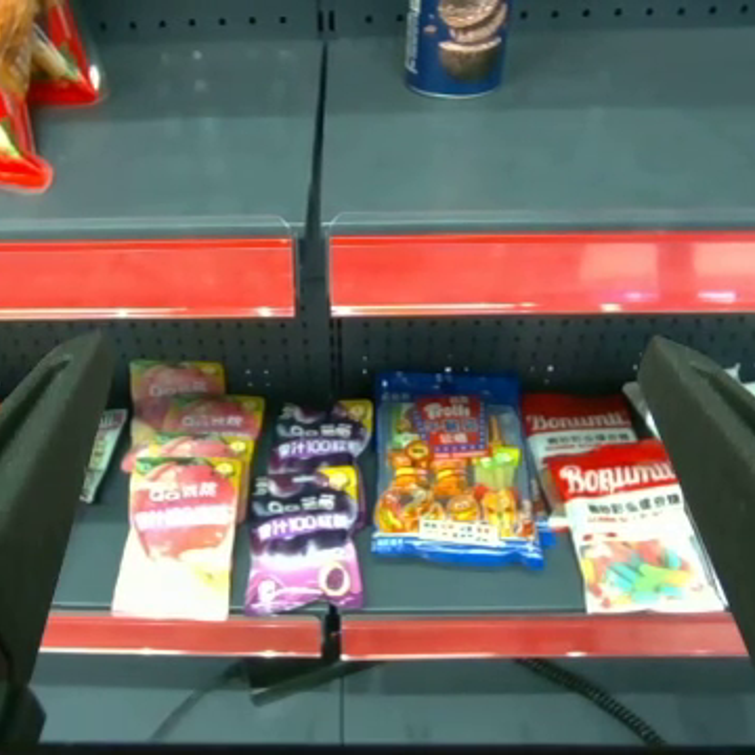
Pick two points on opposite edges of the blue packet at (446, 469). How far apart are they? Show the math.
Physical size ≈ 14.7 cm
Edge pixels: (380, 467), (527, 472)
Apparent size = sqrt((527 - 380)^2 + (472 - 467)^2) = 147 px
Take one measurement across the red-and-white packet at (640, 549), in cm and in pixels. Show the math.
Physical size ≈ 16.5 cm
Edge pixels: (612, 445), (657, 611)
Apparent size = sqrt((657 - 612)^2 + (611 - 445)^2) = 172 px
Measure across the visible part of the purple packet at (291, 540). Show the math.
Physical size ≈ 9.5 cm
Edge pixels: (253, 541), (351, 539)
Apparent size = sqrt((351 - 253)^2 + (541 - 539)^2) = 98 px
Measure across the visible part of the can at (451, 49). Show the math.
Physical size ≈ 6.2 cm
Edge pixels: (407, 49), (504, 49)
Apparent size = 504 - 407 = 97 px
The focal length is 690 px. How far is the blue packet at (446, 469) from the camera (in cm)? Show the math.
Distance from the camera = focal length * physical size / apparent size = 690 * 14.7 / 147 = 69.0 cm
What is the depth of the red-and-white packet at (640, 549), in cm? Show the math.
Distance from the camera = focal length * physical size / apparent size = 690 * 16.5 / 172 = 66.2 cm
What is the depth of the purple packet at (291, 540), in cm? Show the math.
Distance from the camera = focal length * physical size / apparent size = 690 * 9.5 / 98 = 66.9 cm
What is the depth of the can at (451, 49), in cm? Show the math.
Distance from the camera = focal length * physical size / apparent size = 690 * 6.2 / 97 = 44.1 cm
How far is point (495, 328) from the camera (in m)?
0.76
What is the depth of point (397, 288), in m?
0.35
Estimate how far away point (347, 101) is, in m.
0.46
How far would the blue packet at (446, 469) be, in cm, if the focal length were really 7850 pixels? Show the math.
Distance from the camera = focal length * physical size / apparent size = 7850 * 14.7 / 147 = 785.0 cm
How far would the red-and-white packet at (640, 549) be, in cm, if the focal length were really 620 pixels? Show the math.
Distance from the camera = focal length * physical size / apparent size = 620 * 16.5 / 172 = 59.5 cm
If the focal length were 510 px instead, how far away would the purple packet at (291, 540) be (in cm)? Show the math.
Distance from the camera = focal length * physical size / apparent size = 510 * 9.5 / 98 = 49.4 cm
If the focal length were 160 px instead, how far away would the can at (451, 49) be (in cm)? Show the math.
Distance from the camera = focal length * physical size / apparent size = 160 * 6.2 / 97 = 10.2 cm
